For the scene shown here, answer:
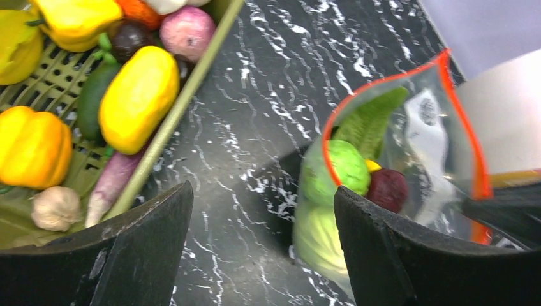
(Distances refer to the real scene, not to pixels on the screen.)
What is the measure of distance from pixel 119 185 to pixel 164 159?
3.32 inches

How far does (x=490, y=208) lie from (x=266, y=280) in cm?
29.6

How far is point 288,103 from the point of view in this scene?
0.465 metres

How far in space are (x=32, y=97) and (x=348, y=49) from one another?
50.3cm

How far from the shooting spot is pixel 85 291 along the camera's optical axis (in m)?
0.064

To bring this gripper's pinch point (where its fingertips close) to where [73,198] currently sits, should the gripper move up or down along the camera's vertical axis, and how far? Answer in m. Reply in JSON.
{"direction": "down", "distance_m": 0.029}

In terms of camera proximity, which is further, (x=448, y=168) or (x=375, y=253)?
(x=448, y=168)

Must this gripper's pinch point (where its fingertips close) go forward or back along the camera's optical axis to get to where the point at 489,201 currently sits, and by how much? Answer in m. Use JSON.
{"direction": "forward", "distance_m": 0.047}

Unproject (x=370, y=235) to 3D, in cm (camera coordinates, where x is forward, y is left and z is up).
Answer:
(9.5, -3.6, -2.8)

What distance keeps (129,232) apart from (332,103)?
0.453 m

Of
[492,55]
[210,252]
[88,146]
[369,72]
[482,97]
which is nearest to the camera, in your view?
[88,146]

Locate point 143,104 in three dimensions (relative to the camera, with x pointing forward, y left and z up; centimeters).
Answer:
(28.7, 12.7, 5.4)

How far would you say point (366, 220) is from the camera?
0.098 meters

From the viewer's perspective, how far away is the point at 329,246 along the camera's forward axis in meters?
0.288

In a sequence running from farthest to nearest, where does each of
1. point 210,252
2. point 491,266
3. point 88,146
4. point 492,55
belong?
point 492,55
point 210,252
point 88,146
point 491,266

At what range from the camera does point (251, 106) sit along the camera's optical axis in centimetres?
44.5

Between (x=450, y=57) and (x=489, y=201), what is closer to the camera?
(x=489, y=201)

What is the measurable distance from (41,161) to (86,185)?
0.068 m

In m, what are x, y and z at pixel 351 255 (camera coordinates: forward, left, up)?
(0.115, -0.036, -0.042)

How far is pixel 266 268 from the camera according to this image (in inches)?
15.82

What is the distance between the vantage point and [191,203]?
15.3 centimetres

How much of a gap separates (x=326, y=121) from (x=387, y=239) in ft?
1.355

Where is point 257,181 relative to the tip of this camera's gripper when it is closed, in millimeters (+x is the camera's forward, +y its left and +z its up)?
(274, 10, -21)

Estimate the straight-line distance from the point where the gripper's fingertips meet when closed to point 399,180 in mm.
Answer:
210

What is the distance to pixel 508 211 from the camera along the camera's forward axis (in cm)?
19.0

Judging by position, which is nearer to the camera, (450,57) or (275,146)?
(275,146)

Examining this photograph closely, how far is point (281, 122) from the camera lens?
1.492 feet
